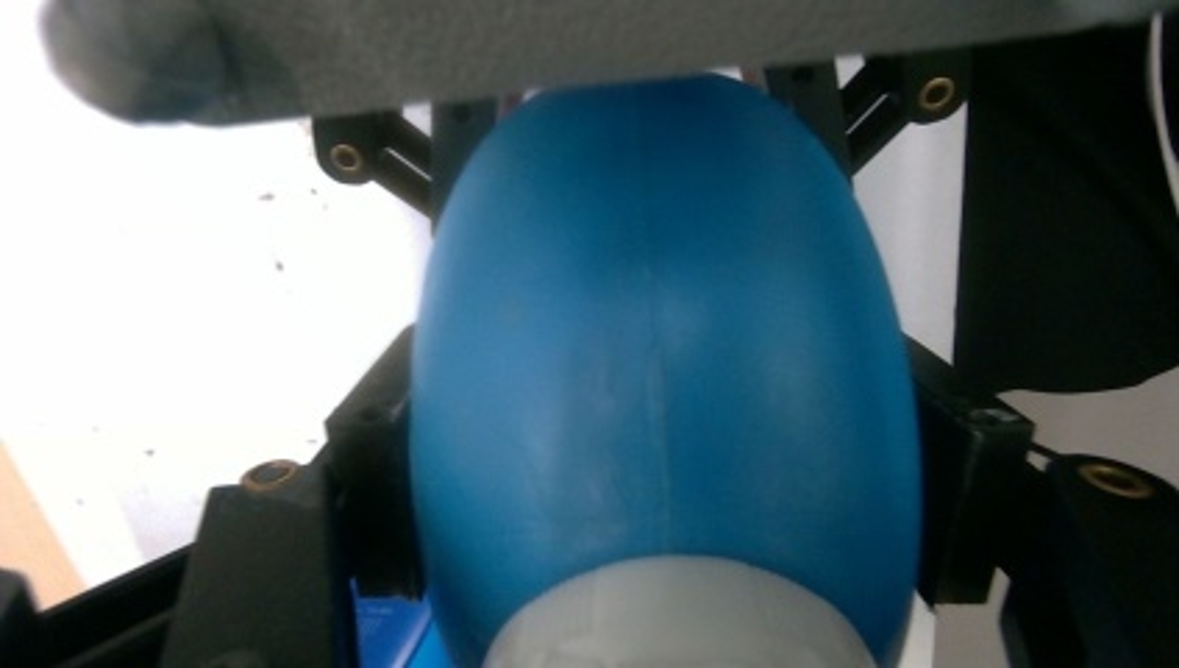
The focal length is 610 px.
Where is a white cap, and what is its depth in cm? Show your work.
Position in the image: (660, 610)
Opposite edges: (518, 612), (838, 612)
Size in the image = 838 - 518 = 320 px
Actual size ≈ 3.1 cm
Depth = focal length * actual size / size in the image = 610 * 3.1 / 320 = 5.9 cm
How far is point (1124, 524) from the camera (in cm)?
6.2
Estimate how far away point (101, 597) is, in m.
0.06
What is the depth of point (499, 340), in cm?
6.6
